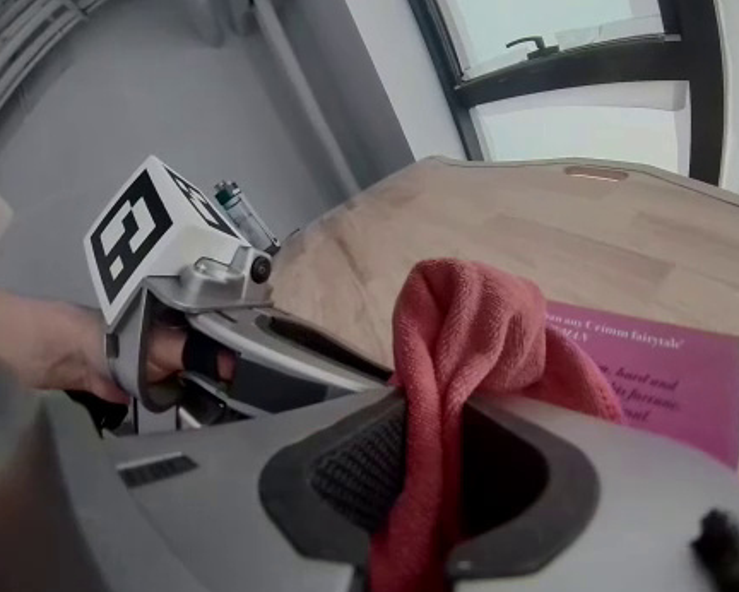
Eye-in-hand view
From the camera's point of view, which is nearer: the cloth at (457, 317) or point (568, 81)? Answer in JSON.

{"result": "cloth at (457, 317)"}

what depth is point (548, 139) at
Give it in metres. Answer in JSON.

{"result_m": 0.654}

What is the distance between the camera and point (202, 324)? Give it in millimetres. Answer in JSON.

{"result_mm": 116}

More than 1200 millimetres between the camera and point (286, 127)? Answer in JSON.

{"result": true}

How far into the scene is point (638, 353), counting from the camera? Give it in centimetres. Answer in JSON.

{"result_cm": 7.4}

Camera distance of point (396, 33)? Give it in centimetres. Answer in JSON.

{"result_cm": 70.3}

